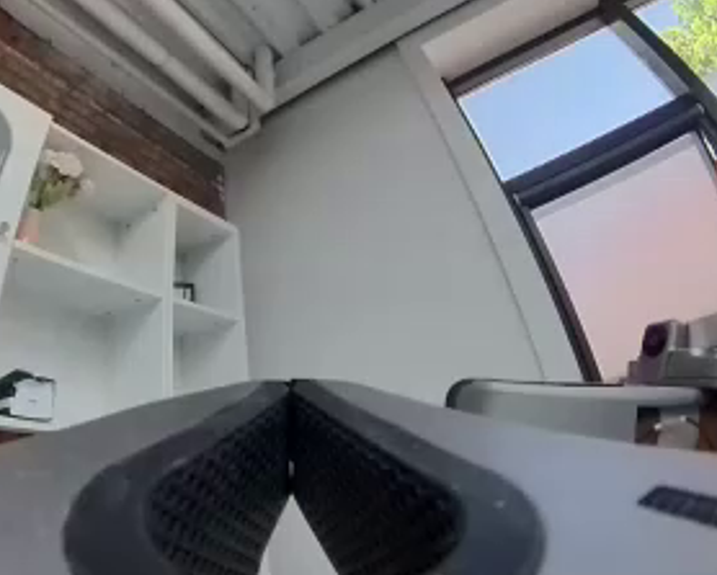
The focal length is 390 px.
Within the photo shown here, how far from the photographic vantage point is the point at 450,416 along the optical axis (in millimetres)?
95

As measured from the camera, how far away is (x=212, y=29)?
1.580 meters

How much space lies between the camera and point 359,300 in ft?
4.883

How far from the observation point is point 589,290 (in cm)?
129.3

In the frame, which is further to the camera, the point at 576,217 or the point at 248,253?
the point at 248,253

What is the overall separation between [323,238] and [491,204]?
26.78 inches

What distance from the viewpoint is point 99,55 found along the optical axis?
118.3 centimetres

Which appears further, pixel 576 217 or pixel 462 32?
pixel 462 32

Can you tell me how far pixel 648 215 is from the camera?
4.129ft

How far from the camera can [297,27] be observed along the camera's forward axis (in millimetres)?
1736

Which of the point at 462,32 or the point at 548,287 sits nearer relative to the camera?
the point at 548,287

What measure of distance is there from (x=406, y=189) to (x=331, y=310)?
0.559 metres

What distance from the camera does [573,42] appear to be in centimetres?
166.6

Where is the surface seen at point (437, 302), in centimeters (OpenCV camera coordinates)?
(26.7, 5.6, 136.6)

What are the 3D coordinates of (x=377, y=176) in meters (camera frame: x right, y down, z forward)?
(0.089, -0.459, 1.594)

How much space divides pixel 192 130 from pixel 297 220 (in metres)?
0.779

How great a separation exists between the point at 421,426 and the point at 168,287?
1041 millimetres

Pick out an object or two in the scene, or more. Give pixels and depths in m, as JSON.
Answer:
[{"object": "pack", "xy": [16, 398], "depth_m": 0.546}]
